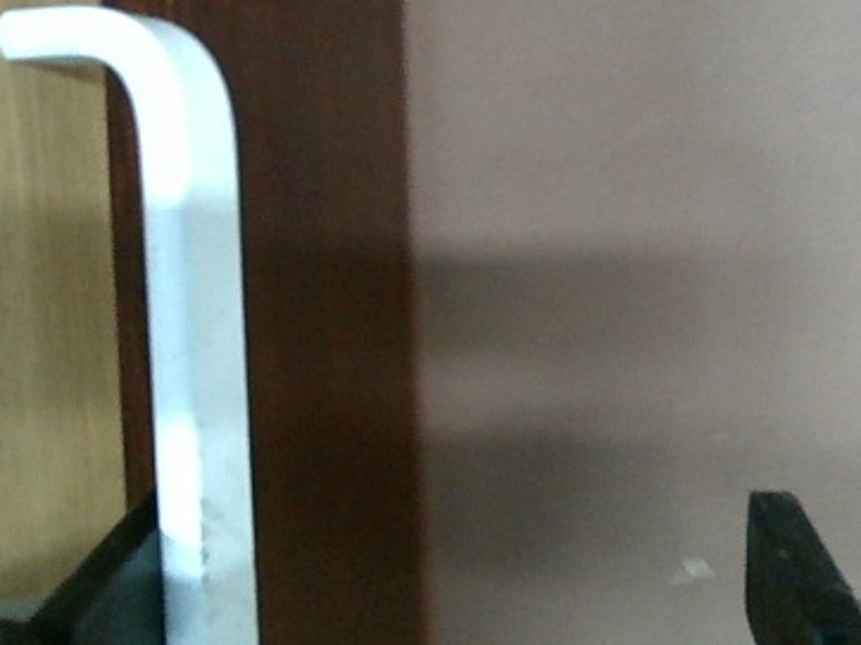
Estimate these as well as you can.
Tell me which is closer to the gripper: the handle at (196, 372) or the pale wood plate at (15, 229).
handle
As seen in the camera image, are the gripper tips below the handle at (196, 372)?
yes
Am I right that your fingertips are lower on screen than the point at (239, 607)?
no
